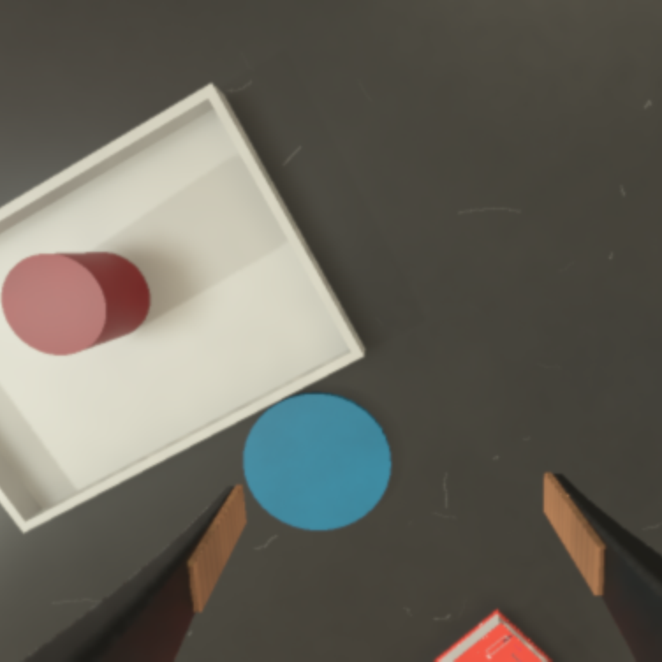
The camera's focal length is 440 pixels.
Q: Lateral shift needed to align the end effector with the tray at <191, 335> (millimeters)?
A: It comes to 116 millimeters left.
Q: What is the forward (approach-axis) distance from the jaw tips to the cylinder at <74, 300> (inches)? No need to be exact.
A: 4 inches more.
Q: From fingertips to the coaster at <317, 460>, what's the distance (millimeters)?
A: Around 158 millimeters to the coaster at <317, 460>.
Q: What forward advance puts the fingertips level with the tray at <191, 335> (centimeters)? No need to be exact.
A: The tray at <191, 335> is 14 centimeters ahead.
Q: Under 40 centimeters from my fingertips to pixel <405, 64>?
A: Yes
